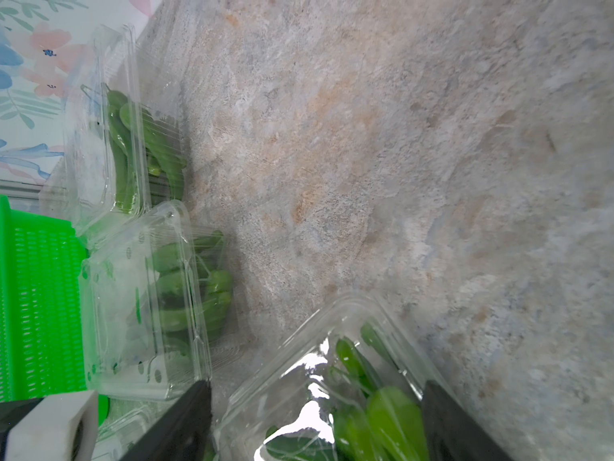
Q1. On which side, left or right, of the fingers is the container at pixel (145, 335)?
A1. left

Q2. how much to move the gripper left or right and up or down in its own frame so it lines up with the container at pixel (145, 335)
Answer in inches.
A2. 4.7 inches left, then 1.9 inches down

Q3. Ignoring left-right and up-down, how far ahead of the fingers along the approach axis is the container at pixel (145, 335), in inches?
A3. about 2.9 inches

